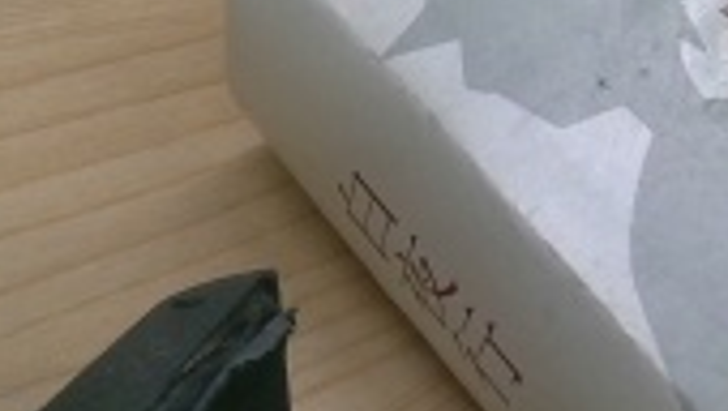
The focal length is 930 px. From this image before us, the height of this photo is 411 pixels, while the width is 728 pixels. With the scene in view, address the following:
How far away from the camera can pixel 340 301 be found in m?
0.148

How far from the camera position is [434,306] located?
129 mm

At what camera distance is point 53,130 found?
0.536ft

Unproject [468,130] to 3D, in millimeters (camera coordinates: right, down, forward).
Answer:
(14, -9, 117)

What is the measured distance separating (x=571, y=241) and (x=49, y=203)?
0.085 metres

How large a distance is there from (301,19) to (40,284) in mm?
53

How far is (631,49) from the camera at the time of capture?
0.112 meters

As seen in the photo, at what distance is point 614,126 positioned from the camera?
0.105m

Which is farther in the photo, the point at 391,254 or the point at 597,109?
the point at 391,254

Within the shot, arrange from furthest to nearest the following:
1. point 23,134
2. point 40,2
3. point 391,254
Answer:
1. point 40,2
2. point 23,134
3. point 391,254

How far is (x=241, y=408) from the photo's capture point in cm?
8.0

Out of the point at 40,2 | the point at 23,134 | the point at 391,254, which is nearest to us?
the point at 391,254

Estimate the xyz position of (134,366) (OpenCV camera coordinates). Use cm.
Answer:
(-1.8, 1.3, 7.7)

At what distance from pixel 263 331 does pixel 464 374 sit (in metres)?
0.052

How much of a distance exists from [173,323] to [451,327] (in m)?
0.053

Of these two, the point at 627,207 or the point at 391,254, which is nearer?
the point at 627,207

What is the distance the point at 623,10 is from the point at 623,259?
0.110ft

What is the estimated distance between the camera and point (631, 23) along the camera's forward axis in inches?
4.49

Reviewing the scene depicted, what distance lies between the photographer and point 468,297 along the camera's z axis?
123 millimetres

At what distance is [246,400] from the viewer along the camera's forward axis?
8.1 cm

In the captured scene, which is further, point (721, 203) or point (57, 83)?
point (57, 83)

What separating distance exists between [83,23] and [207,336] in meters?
0.117

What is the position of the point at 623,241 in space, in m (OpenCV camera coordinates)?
(0.029, 0.004, 0.100)
